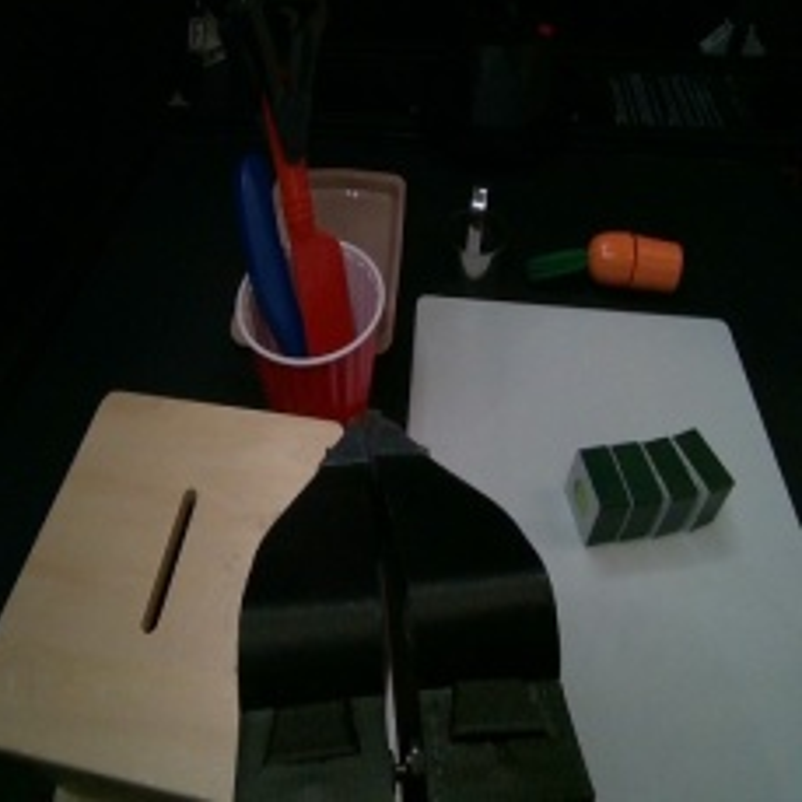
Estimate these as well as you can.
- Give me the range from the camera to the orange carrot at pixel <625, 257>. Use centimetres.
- approx. 47.7 cm
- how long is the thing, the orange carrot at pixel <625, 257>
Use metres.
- approx. 0.075 m
